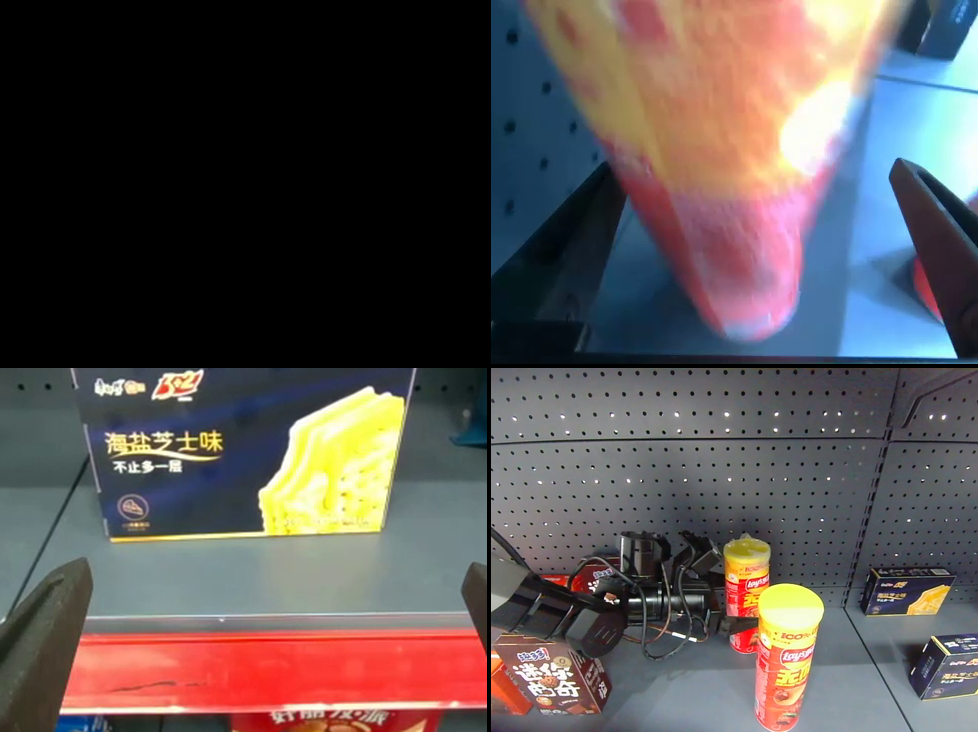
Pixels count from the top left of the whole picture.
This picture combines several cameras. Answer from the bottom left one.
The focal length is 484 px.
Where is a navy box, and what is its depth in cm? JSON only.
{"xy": [249, 436], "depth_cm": 28.4}
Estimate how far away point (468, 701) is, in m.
0.267
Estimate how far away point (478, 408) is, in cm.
41.1
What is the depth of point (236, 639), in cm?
25.2
